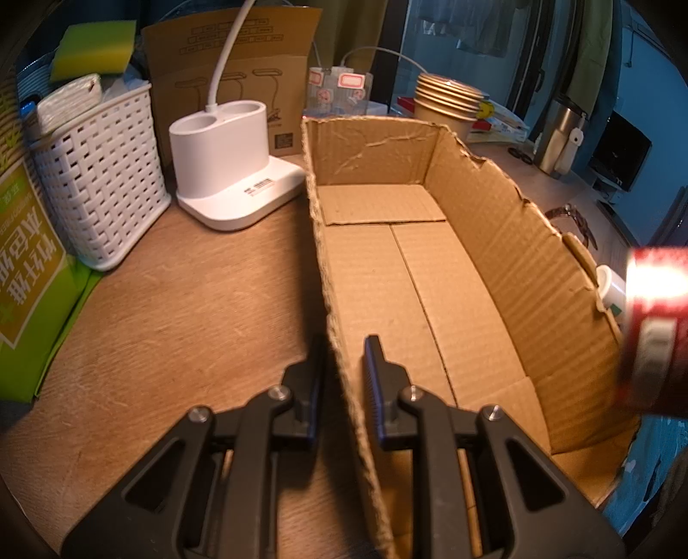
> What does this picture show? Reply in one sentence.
A dark two-jawed gripper reaches over the edge of an open, empty cardboard box on a wooden table, with household items around it.
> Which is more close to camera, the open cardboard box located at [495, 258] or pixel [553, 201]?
The open cardboard box located at [495, 258].
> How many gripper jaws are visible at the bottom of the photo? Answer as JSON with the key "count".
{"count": 2}
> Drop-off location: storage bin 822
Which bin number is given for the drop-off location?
Bin 822
